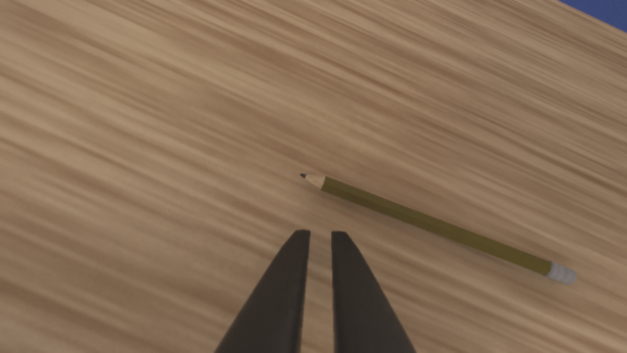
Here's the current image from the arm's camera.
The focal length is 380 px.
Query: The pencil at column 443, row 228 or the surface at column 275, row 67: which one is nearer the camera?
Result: the pencil at column 443, row 228
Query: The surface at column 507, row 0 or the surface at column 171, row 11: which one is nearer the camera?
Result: the surface at column 171, row 11
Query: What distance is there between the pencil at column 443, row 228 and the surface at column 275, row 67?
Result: around 11.5cm
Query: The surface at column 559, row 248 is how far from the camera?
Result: around 18.4cm
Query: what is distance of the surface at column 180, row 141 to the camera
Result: around 16.3cm
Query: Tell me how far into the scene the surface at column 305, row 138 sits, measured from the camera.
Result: around 17.9cm
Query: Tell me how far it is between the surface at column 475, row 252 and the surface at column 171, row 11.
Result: around 19.3cm
